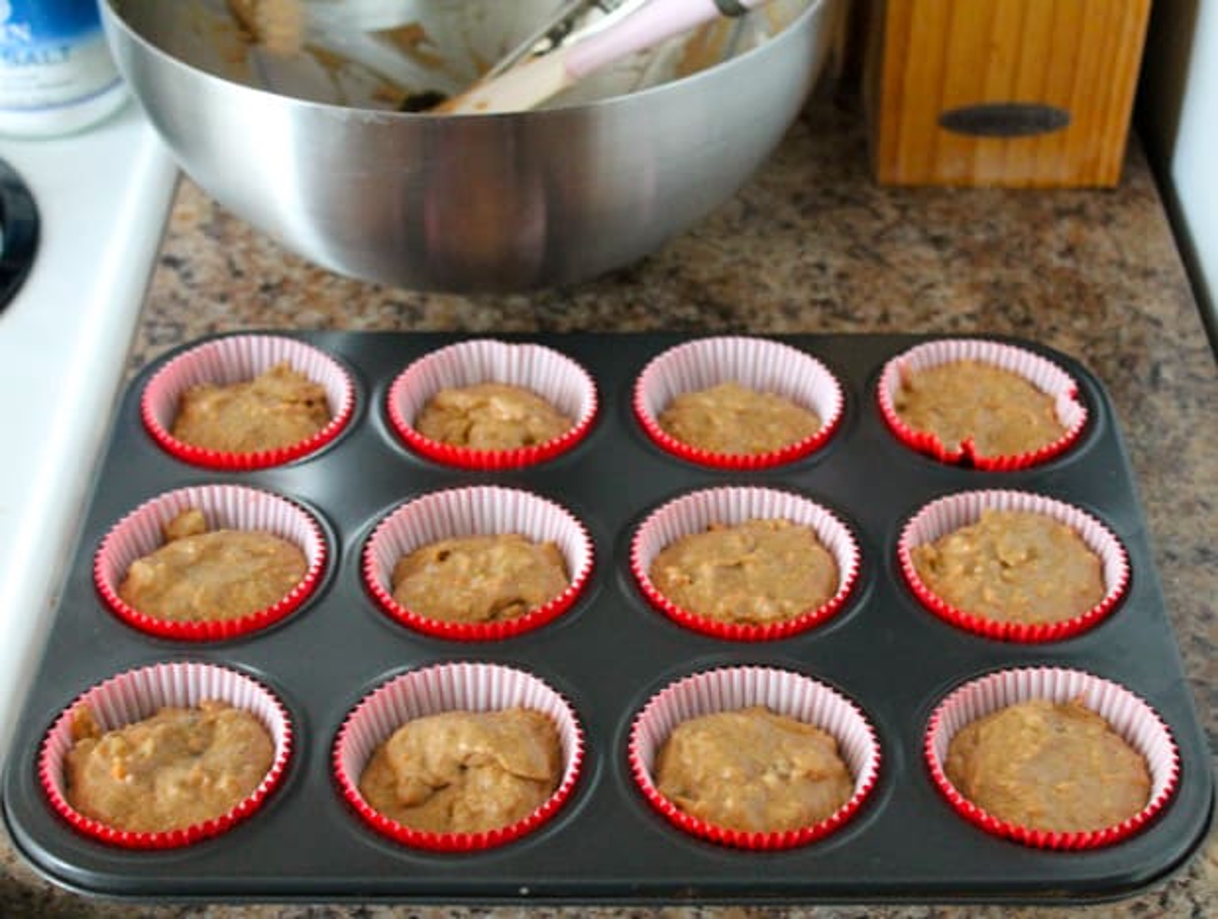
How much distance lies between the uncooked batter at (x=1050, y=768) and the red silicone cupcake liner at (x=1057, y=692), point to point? 0.033 m
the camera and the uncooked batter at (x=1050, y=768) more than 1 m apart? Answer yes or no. No
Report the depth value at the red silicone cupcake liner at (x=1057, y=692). 0.787 m
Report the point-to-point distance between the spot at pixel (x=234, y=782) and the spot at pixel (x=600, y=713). 0.103 m
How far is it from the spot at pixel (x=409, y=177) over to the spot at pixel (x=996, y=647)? 0.227 m
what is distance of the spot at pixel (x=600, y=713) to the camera 0.777 m
